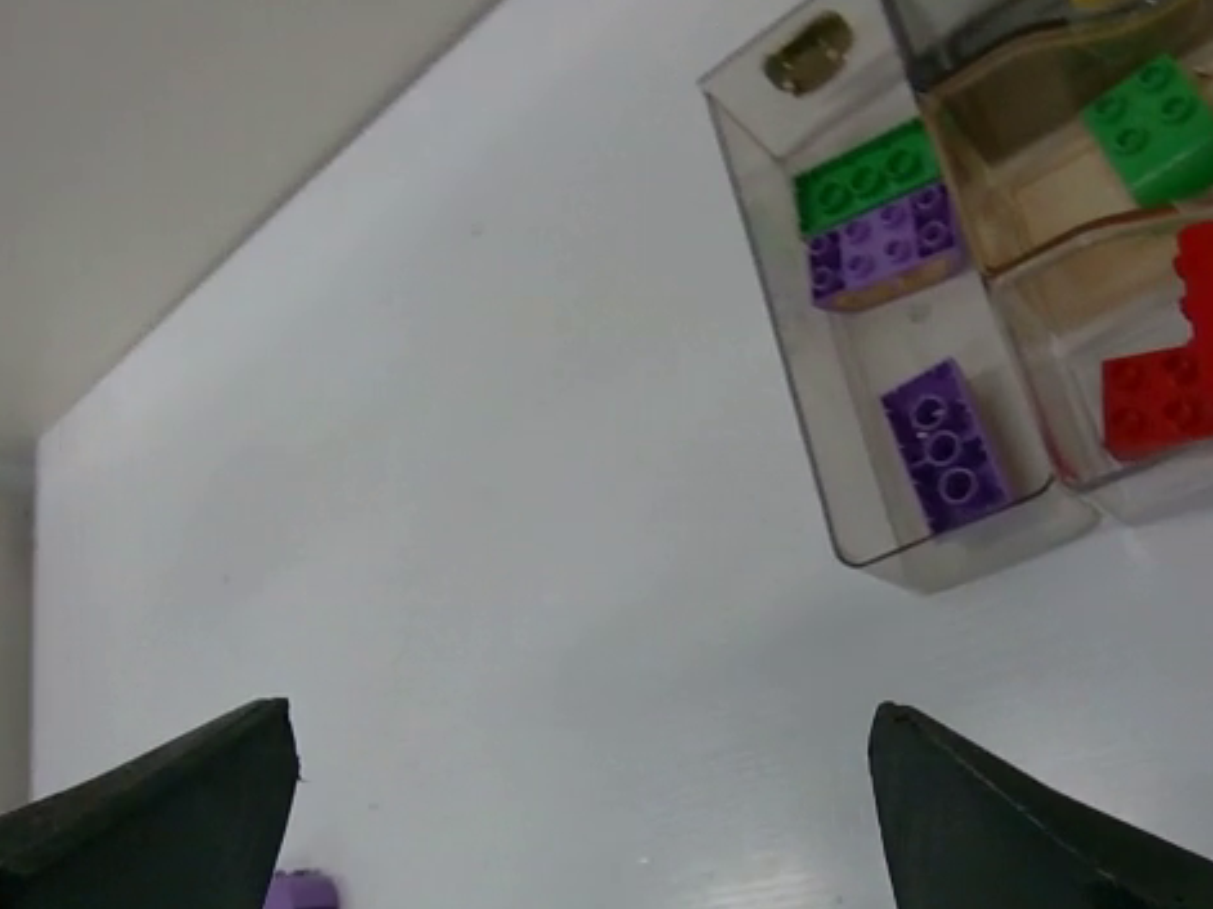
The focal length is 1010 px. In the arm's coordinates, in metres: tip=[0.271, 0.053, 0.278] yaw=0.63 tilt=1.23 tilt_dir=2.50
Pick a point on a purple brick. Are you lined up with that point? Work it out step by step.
Purple brick: pixel (951, 464)
Going straight down, the gripper lands at: (1095, 805)
Error right in the picture ~ -0.028 m
Error up in the picture ~ 0.122 m
Picture right, in the arm's axes = (cos(yaw), sin(yaw)) = (cos(0.63), sin(0.63)) = (0.808, 0.589)
Picture up, in the arm's axes = (-sin(yaw), cos(yaw)) = (-0.589, 0.808)
Move = error right * picture right + error up * picture up = -0.028 * (0.808, 0.589) + 0.122 * (-0.589, 0.808) = (-0.094, 0.082) m
New position = tip + move = (0.271, 0.053) + (-0.094, 0.082) = (0.177, 0.135) m
Length of the move = sqrt((-0.094)**2 + 0.082**2) = 0.125 m
Lined up (within 0.02 m)? 0.125 >= 0.02, so no
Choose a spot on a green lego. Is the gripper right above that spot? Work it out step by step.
Green lego: pixel (1165, 140)
Going straight down, the gripper lands at: (1095, 805)
Error right in the picture ~ 0.055 m
Error up in the picture ~ 0.221 m
Picture right, in the arm's axes = (cos(yaw), sin(yaw)) = (cos(0.63), sin(0.63)) = (0.808, 0.589)
Picture up, in the arm's axes = (-sin(yaw), cos(yaw)) = (-0.589, 0.808)
Move = error right * picture right + error up * picture up = 0.055 * (0.808, 0.589) + 0.221 * (-0.589, 0.808) = (-0.086, 0.211) m
New position = tip + move = (0.271, 0.053) + (-0.086, 0.211) = (0.185, 0.264) m
Length of the move = sqrt((-0.086)**2 + 0.211**2) = 0.228 m
Lined up (within 0.02 m)? 0.228 >= 0.02, so no
